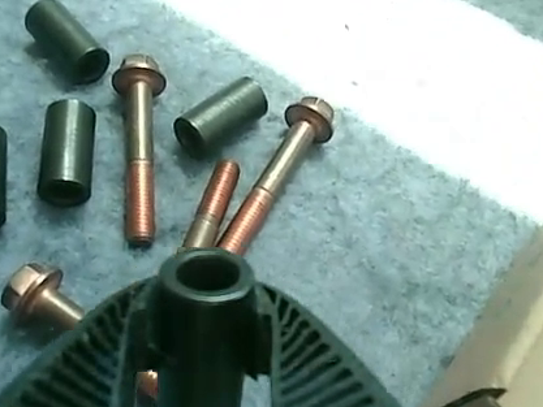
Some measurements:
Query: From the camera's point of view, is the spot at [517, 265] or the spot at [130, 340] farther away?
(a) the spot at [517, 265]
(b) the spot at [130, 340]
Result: a
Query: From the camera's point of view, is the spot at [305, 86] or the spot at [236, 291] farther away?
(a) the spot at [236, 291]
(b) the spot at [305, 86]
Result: b
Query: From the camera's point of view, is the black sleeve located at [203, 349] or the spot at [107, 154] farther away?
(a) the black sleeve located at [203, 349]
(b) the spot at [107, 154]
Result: b
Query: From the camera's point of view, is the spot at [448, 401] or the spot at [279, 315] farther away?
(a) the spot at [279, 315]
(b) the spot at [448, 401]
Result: b
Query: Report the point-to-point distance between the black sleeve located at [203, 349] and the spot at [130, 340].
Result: 0.5 in.
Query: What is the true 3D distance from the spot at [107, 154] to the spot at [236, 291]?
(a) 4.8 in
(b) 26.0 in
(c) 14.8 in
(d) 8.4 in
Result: a
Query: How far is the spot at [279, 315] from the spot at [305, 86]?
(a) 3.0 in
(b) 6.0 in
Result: b
